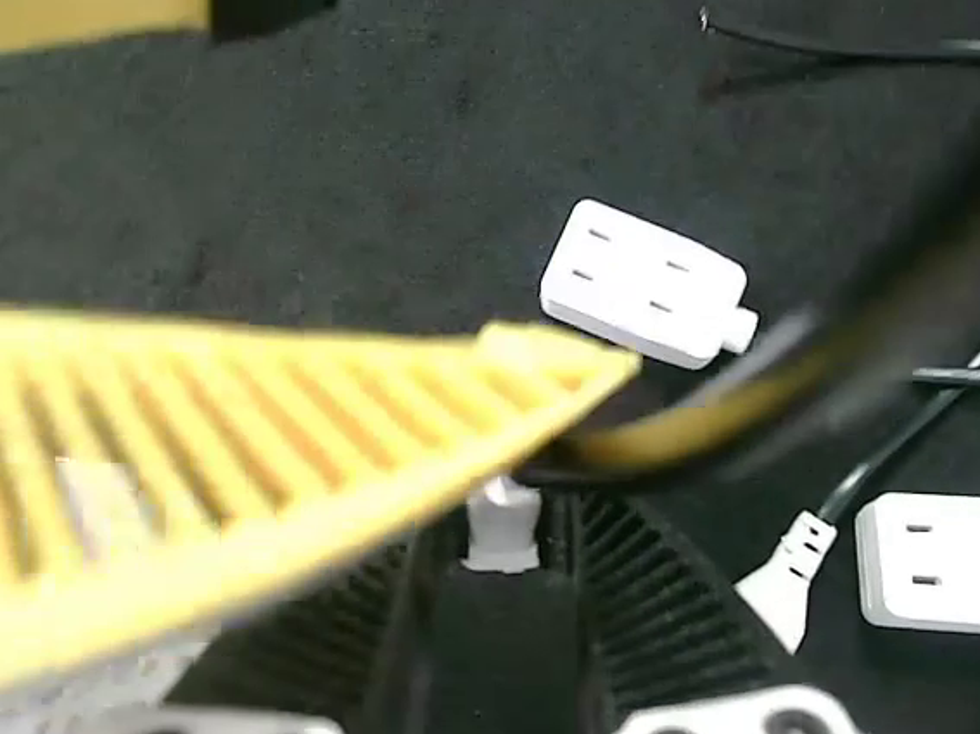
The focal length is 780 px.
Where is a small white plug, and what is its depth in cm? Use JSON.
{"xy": [503, 529], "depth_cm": 12.7}
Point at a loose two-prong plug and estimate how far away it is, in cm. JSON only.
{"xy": [778, 584], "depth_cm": 19.5}
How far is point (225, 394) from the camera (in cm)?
6.3
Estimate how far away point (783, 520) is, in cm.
19.9
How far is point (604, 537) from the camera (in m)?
0.111
